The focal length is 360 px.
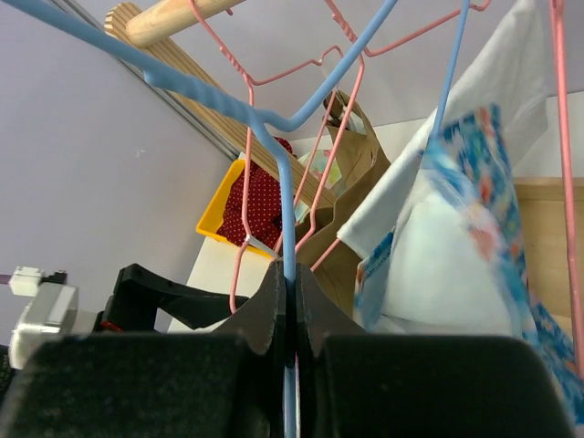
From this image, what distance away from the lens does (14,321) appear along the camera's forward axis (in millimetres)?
732

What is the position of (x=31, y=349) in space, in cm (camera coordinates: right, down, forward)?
(-18.0, 8.7, 24.1)

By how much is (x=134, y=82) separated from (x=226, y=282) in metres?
0.582

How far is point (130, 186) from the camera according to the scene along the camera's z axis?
93.4cm

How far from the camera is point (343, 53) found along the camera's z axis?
0.724 meters

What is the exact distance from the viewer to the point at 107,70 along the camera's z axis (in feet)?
2.896

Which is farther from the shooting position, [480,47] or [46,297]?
[480,47]

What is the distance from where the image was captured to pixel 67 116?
813 mm

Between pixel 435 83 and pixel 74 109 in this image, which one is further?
pixel 74 109

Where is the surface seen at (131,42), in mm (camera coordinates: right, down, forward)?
(-171, -189, 369)

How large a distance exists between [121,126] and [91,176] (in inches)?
6.09

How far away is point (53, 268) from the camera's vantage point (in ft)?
2.591

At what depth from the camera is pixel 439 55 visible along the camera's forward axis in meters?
0.670

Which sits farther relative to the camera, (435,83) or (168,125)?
(168,125)

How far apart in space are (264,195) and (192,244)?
376mm

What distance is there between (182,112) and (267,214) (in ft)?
1.552

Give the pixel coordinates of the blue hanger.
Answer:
[286, 210]

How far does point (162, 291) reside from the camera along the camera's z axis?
340mm
